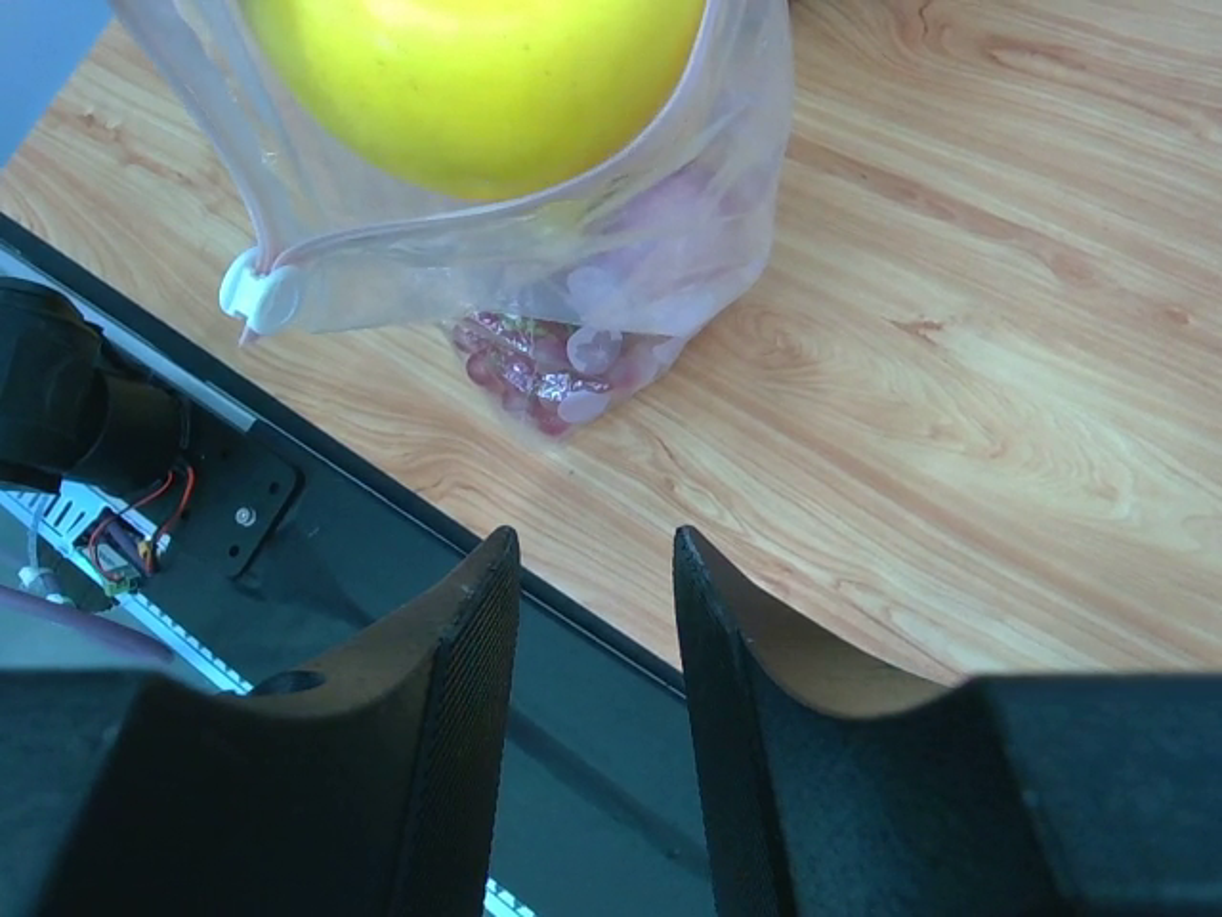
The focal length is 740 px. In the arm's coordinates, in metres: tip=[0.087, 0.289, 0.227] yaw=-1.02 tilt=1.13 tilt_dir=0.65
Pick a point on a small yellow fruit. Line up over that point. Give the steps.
Small yellow fruit: at (482, 100)
Where the gripper would land: (701, 608)
Error right in the picture ≈ -0.003 m
Error up in the picture ≈ 0.060 m
Picture right, in the arm's axes = (cos(yaw), sin(yaw)) = (cos(-1.02), sin(-1.02)) = (0.523, -0.852)
Picture up, in the arm's axes = (-sin(yaw), cos(yaw)) = (0.852, 0.523)
Move = error right × picture right + error up × picture up = -0.003 × (0.523, -0.852) + 0.060 × (0.852, 0.523) = (0.050, 0.034) m
Goal = tip + move = (0.087, 0.289) + (0.050, 0.034) = (0.137, 0.323) m
Distance to move = √(0.050² + 0.034²) = 0.060 m
Lined up before moving (within 0.02 m)? 0.060 ≥ 0.02, so no
